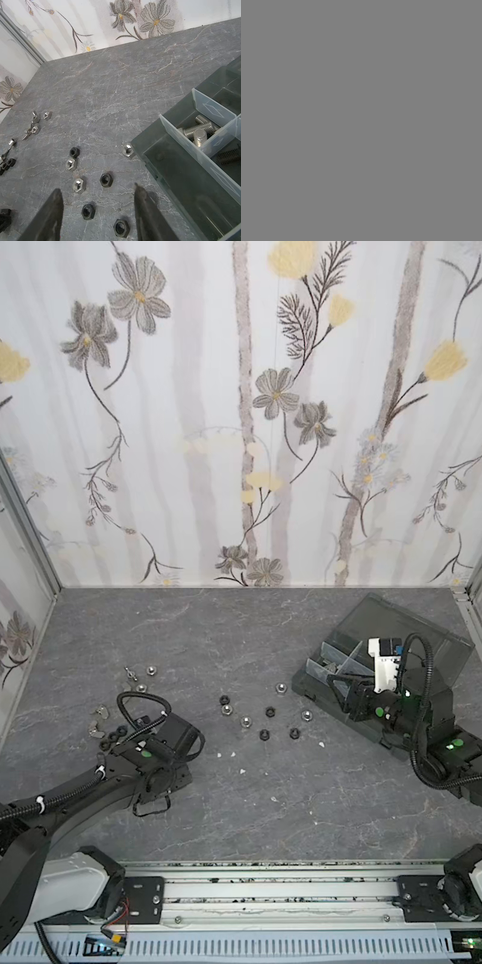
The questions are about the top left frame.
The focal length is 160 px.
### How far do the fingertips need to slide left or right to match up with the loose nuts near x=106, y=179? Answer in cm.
right 2.0 centimeters

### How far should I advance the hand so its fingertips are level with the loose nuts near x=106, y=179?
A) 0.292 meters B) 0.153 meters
B) 0.153 meters

